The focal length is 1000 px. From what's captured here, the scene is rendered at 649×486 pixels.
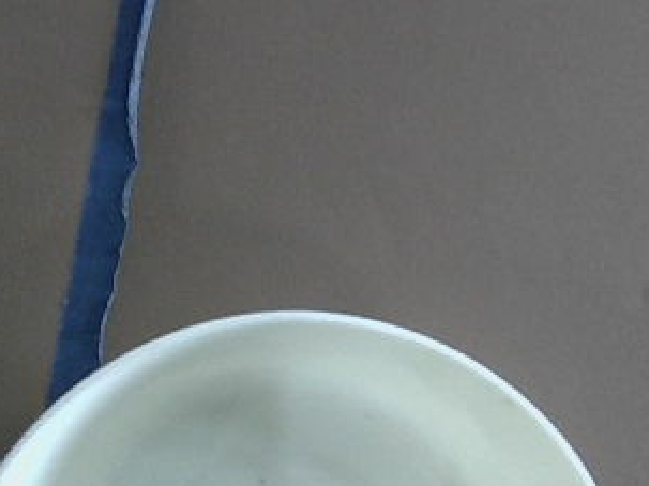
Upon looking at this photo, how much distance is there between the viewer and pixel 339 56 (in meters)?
0.23

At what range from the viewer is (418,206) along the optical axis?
235mm

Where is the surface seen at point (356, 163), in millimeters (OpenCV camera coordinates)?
(7, -18, 234)

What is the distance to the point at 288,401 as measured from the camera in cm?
22.0

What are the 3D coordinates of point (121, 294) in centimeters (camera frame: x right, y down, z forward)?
(-4.6, 1.2, 22.6)

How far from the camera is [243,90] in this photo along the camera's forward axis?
23.2 centimetres

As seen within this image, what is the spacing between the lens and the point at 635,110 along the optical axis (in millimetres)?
243

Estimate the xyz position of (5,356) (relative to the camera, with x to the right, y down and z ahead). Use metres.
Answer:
(-0.072, 0.026, 0.222)

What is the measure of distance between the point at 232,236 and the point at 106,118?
0.04 meters

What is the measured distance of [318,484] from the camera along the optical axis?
8.81 inches

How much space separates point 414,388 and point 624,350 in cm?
5.4

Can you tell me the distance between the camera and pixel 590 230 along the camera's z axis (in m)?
0.24

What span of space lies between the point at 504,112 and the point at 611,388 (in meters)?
0.07

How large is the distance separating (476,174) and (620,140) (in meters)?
0.04

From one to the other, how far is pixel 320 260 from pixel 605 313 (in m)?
0.07

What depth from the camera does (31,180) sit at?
0.23 metres

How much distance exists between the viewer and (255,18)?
23.3 cm

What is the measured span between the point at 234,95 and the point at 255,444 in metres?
0.08
